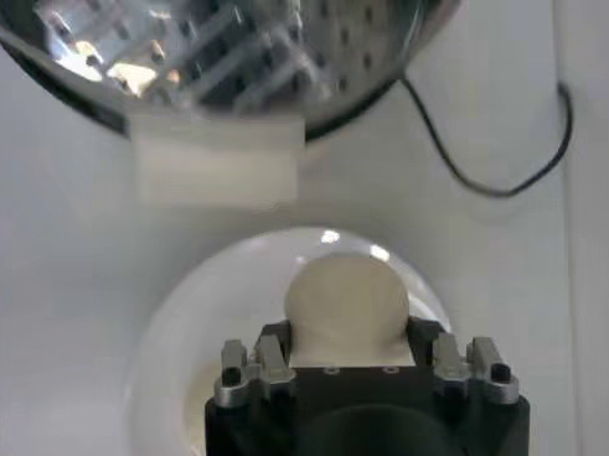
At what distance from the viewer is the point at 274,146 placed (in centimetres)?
20.7

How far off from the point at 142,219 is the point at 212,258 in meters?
0.08

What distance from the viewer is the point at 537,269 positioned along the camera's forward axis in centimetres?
44.0

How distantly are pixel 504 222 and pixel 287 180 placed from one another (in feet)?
1.06

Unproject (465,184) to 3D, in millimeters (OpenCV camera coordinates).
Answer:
(173, -47, 428)

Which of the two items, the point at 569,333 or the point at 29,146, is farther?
the point at 569,333

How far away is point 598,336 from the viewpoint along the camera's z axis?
444 mm

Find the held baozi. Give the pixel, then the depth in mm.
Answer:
[346, 306], 223 mm

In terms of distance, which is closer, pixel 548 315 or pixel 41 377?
pixel 41 377

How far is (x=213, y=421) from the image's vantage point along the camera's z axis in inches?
5.46

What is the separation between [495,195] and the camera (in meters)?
0.44

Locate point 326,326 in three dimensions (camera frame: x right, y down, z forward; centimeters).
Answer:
(1.2, 5.3, 21.9)

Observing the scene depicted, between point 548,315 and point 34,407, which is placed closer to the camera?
point 34,407

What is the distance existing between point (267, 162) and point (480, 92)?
1.125ft

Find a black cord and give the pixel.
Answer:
[495,193]

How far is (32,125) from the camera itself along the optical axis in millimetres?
383

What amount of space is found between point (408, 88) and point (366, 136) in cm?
7.1

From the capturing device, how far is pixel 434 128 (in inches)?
15.71

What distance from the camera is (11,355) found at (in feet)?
1.20
